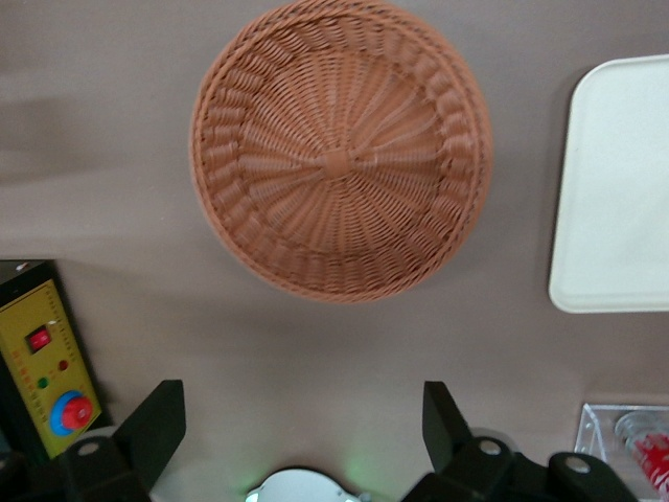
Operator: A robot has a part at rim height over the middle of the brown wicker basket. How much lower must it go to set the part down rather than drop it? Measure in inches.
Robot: about 2 inches
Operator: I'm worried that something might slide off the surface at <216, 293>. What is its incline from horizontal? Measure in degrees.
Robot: about 0°
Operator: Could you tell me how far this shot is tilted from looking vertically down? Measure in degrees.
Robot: about 23°
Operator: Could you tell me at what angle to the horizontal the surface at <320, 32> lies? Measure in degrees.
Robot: about 64°
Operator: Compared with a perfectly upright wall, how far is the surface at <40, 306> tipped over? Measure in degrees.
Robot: about 2°
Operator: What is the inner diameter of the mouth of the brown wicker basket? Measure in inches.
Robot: about 11 inches
